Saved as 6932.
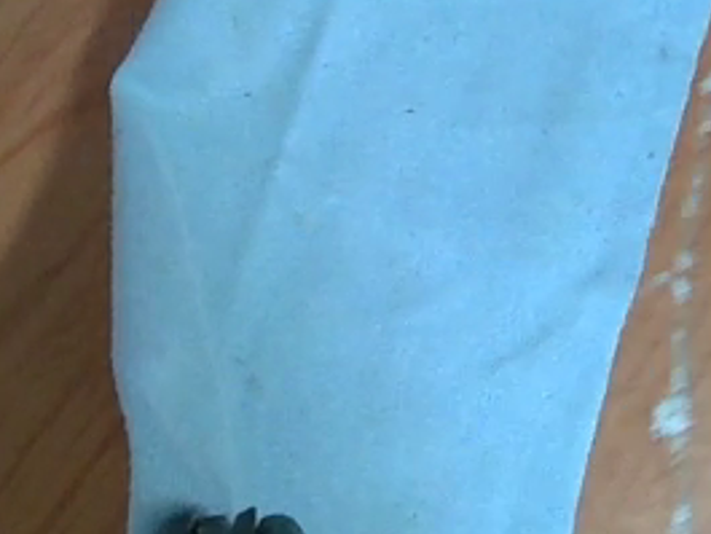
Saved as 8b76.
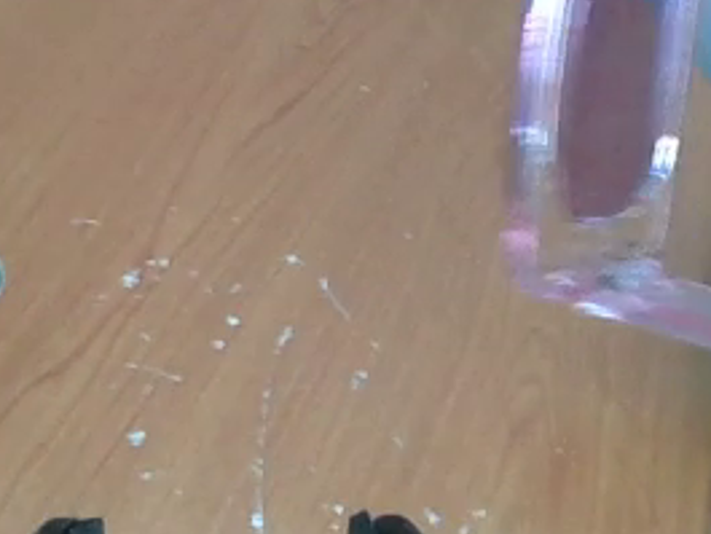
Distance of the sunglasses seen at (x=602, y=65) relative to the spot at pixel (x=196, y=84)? 284 millimeters
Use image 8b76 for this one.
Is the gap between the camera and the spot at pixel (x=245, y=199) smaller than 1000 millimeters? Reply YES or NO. YES
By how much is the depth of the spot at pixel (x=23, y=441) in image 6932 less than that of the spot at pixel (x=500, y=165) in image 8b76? 419 millimeters
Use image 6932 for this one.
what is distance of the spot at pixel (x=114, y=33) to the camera 141 millimeters
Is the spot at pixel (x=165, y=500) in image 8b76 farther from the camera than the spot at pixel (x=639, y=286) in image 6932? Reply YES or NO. YES
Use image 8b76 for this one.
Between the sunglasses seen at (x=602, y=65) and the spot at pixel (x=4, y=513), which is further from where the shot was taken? the spot at pixel (x=4, y=513)
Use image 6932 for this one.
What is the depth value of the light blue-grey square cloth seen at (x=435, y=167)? 140 millimeters
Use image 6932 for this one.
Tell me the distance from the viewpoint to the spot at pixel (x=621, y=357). 144 millimeters
